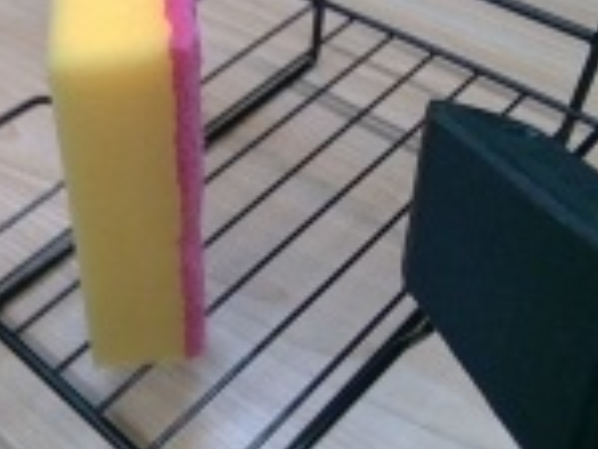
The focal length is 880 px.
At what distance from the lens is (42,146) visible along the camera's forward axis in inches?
13.50

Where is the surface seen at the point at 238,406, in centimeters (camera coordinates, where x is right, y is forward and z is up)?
(-1.9, 27.5, -5.5)

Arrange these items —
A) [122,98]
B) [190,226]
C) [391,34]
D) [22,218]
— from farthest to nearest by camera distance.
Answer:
1. [391,34]
2. [22,218]
3. [190,226]
4. [122,98]

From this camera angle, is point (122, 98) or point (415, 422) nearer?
point (122, 98)

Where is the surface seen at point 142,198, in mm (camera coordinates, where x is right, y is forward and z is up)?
(-33, 185, 5)

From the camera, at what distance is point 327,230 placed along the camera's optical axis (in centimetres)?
32.3

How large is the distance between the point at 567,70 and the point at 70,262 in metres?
0.22

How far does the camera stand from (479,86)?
0.38 metres

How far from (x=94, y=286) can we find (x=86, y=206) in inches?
1.14

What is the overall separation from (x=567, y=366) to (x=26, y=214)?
0.27 m

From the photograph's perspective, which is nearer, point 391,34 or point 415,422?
point 415,422

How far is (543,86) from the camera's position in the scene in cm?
38.1

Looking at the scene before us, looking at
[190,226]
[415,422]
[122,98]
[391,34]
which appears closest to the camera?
[122,98]

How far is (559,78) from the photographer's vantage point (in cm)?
38.5

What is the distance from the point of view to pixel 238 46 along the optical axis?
38.7 centimetres

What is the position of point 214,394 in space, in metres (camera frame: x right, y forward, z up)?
(-0.027, 0.276, -0.052)

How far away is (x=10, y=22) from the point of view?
0.40m

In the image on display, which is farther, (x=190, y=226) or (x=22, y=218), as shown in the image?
(x=22, y=218)

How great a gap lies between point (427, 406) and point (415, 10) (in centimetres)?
20.1

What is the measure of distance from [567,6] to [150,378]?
10.33 inches

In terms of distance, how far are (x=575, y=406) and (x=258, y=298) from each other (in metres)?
0.22

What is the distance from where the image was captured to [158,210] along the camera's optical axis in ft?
0.62

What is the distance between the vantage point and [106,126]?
0.553 ft
